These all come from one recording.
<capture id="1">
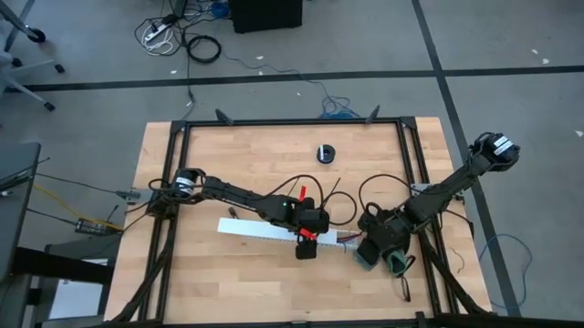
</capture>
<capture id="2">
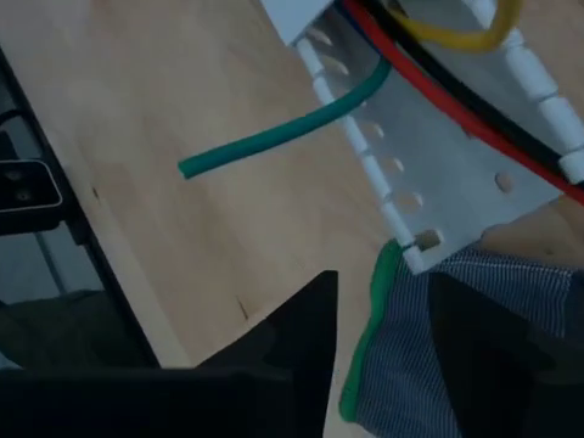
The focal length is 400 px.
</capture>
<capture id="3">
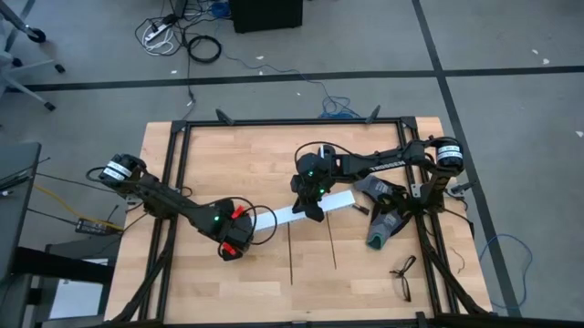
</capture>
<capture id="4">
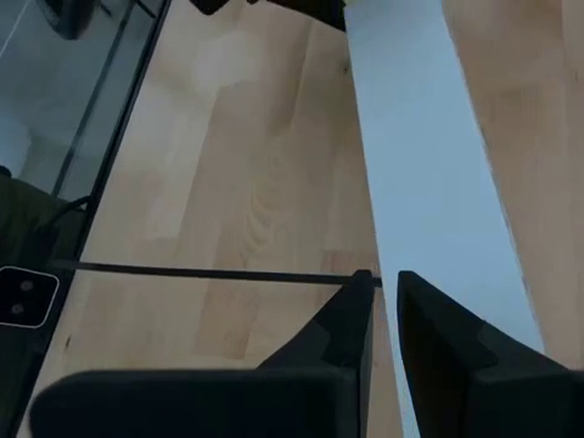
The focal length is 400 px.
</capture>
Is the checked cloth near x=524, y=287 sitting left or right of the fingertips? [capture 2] right
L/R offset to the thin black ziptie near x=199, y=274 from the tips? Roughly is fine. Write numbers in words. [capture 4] left: twelve centimetres
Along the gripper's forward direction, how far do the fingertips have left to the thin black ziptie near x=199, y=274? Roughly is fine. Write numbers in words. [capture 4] eighteen centimetres
